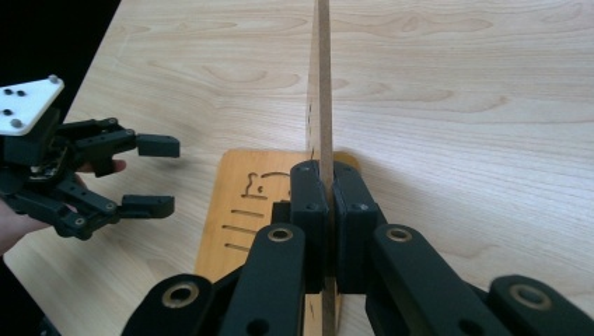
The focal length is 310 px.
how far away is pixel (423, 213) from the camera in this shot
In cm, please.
20.5 centimetres
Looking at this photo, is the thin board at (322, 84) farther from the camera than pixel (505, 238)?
No
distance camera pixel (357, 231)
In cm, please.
7.7 centimetres
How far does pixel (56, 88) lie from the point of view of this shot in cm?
22.7 centimetres
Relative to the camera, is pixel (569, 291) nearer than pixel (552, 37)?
Yes
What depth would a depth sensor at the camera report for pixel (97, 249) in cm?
36.4 centimetres
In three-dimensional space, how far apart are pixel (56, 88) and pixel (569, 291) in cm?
35.5 centimetres
